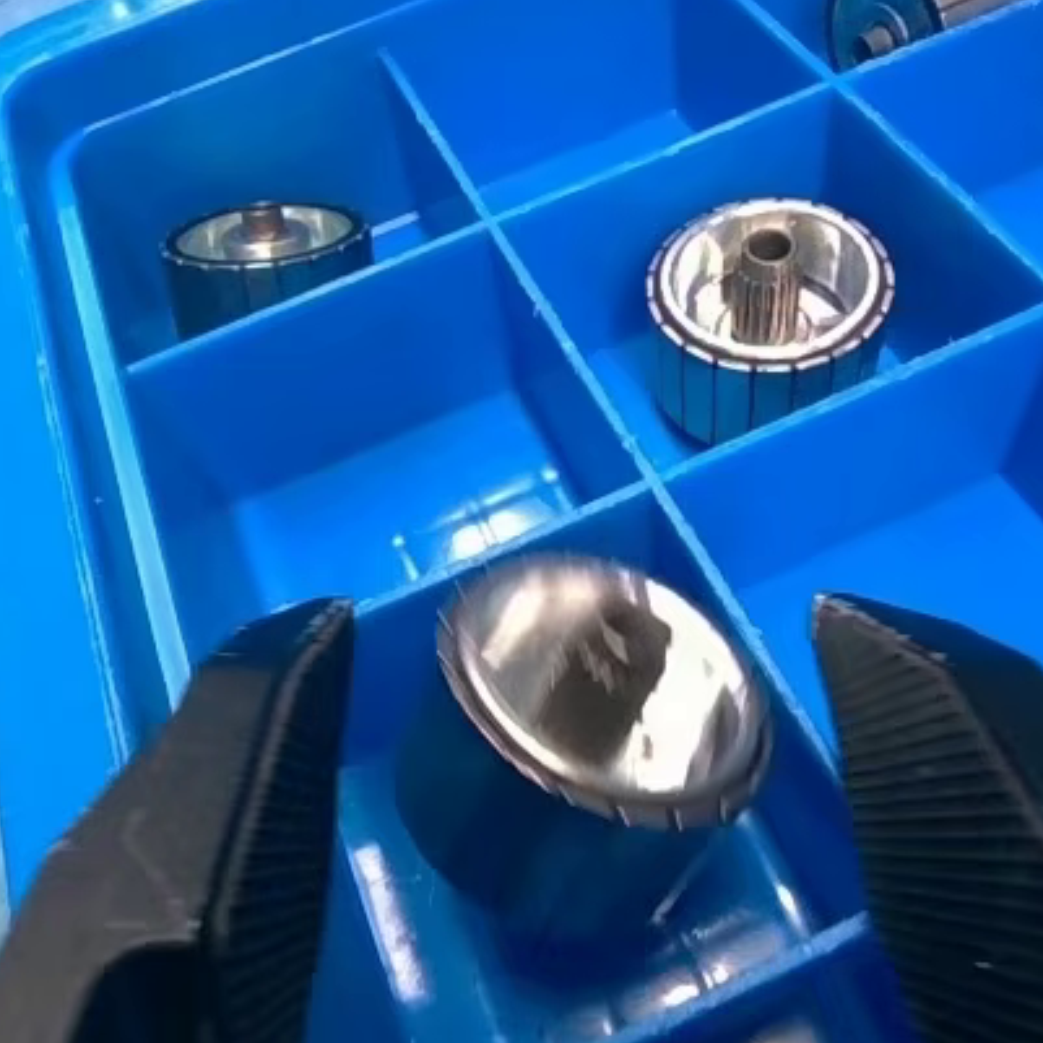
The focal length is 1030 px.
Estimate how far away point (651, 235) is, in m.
0.16
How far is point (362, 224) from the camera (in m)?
0.17
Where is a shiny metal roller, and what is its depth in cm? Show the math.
Position in the image: (591, 734)
Opposite edges: (456, 887), (681, 597)
Size in pixels = √((681 − 456)² + (887 − 597)²) = 367 px
Actual size ≈ 3.9 cm
Depth = focal length × actual size / size in pixels = 1030 × 3.9 / 367 = 10.9 cm
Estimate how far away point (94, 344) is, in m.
0.14
